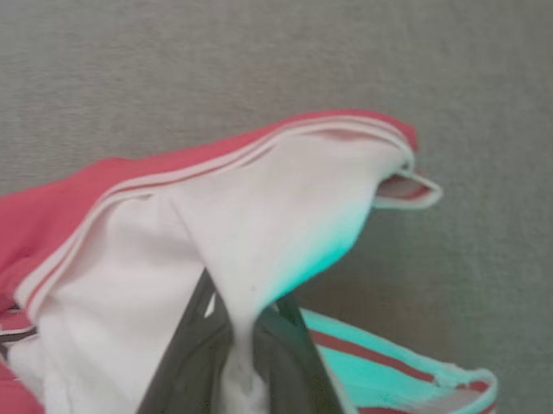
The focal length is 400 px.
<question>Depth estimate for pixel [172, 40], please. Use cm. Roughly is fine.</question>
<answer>I'd say 20 cm.</answer>
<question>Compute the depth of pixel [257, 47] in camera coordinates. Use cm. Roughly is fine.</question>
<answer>Estimated at 20 cm.</answer>
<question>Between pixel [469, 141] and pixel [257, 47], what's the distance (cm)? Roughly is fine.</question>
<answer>Just about 11 cm.</answer>
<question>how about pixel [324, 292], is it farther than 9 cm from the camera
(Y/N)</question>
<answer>Y</answer>
